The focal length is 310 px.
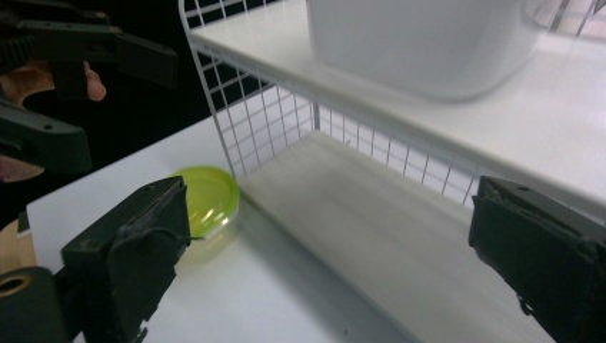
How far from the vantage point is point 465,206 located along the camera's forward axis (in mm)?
339

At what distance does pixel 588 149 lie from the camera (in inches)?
4.88

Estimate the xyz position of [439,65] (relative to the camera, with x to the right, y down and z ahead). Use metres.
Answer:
(0.064, -0.050, 0.145)

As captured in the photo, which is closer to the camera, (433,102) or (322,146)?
(433,102)

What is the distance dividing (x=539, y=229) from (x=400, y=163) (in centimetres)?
35.6

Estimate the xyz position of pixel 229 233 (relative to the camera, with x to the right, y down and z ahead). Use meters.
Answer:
(-0.085, 0.073, 0.361)

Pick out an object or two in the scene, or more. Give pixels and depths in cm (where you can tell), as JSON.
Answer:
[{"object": "box", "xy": [420, 43]}, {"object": "yellow-green round lid", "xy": [207, 196], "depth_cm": 32.6}]

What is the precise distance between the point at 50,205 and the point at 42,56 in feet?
1.105

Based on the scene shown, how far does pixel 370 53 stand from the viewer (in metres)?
0.169

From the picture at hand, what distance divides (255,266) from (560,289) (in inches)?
11.53

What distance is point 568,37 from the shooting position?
0.202 meters

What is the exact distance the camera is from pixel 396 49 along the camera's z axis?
0.156 meters

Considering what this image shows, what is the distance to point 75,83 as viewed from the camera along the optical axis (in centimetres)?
19.7

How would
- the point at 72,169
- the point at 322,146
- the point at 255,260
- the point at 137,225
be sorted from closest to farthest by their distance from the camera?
the point at 137,225, the point at 72,169, the point at 255,260, the point at 322,146

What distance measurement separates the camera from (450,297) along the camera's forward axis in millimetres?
268

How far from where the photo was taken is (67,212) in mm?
412

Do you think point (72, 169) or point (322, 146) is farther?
point (322, 146)

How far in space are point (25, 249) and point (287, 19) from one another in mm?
429
